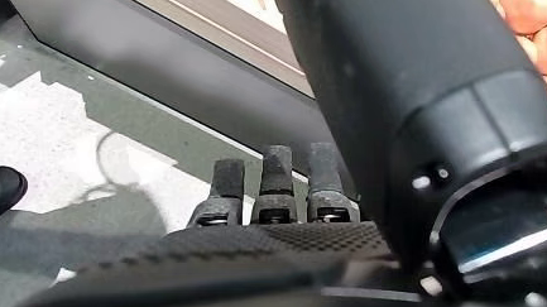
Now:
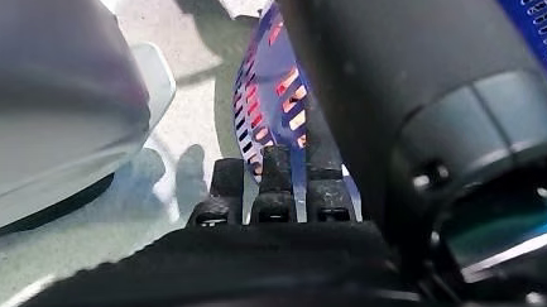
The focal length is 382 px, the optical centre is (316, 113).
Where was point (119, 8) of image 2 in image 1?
hidden
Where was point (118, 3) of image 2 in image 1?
hidden
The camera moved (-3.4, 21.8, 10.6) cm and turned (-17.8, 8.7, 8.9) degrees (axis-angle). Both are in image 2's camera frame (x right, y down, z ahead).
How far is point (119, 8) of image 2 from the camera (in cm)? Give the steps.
In image 1: hidden, so can't triangulate
Estimated depth ≈ 47.9 cm
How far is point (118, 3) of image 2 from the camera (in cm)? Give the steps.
In image 1: hidden, so can't triangulate
Estimated depth ≈ 47.9 cm
